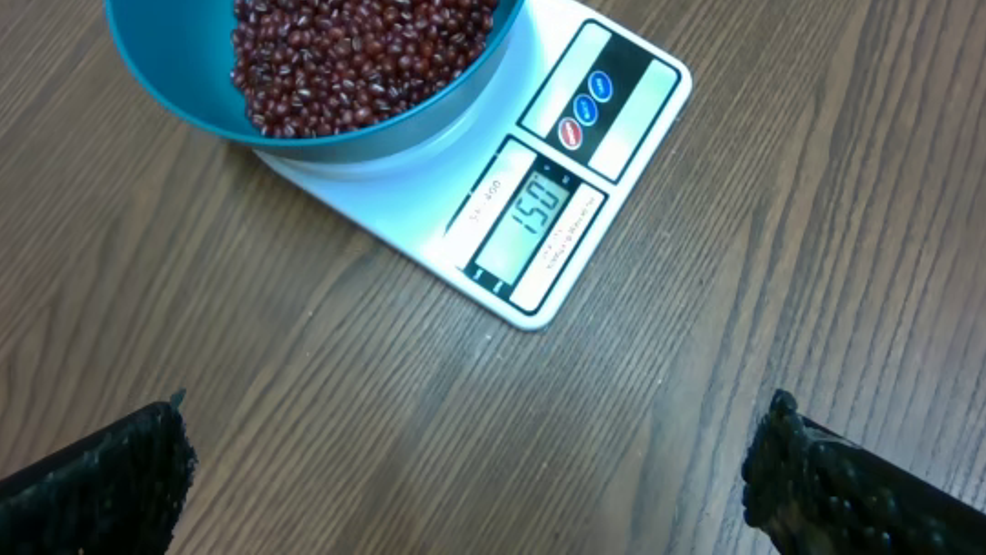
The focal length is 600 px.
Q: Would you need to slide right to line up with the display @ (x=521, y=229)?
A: Yes
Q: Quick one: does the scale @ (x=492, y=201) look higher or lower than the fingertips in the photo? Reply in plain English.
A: The scale @ (x=492, y=201) is higher in the photo.
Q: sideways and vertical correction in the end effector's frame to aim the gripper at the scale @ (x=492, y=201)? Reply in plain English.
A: The in-plane displacement from the gripper axis to the scale @ (x=492, y=201) amounts to 0.2 inches right and 1.5 inches down.
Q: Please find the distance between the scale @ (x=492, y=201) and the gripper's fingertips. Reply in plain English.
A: The distance from the fingertips to the scale @ (x=492, y=201) is 7.4 inches.
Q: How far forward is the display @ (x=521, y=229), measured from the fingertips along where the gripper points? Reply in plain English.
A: Along the gripper's pointing direction, the display @ (x=521, y=229) lies ahead of the fingertips by 6.9 inches.
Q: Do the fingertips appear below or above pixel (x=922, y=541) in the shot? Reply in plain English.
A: In the shot, the fingertips are above pixel (x=922, y=541).
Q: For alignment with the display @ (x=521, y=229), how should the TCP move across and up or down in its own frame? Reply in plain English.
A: To line the gripper up with the display @ (x=521, y=229) in its own frame, it should move 0.8 inches right and 1.9 inches down.
